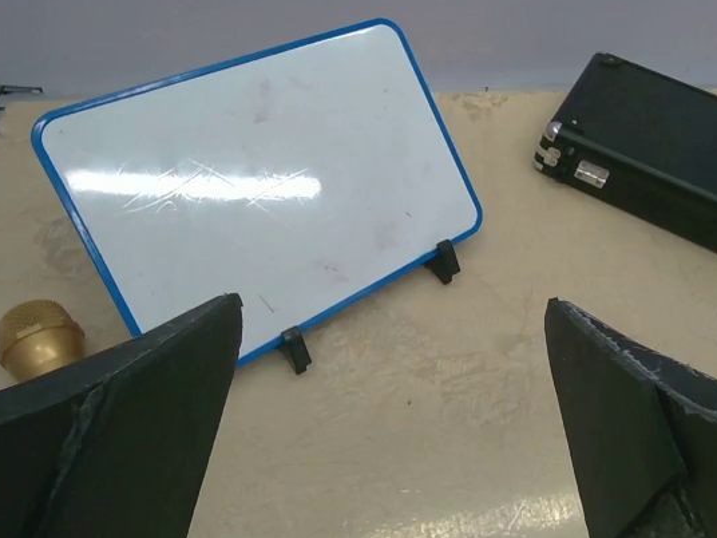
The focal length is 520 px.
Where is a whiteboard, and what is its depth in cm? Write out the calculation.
Location: (286, 177)
Edge pixels: (93, 261), (435, 106)
Span in the image = √((435 − 93)² + (261 − 106)²) = 375 px
True span ≈ 29.7 cm
Depth = focal length × true span ÷ span in the image = 520 × 29.7 ÷ 375 = 41.2 cm
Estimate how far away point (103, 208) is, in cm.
34.8
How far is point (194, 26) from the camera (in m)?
0.569
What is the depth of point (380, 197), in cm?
44.1
